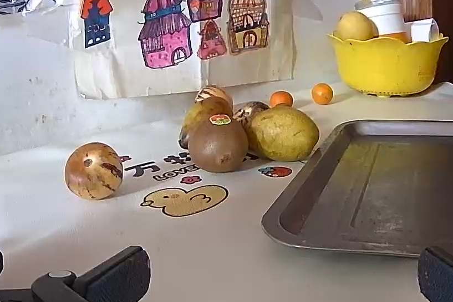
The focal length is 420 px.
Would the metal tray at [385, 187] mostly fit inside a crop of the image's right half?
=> yes
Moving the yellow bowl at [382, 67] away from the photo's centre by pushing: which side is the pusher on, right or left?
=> left
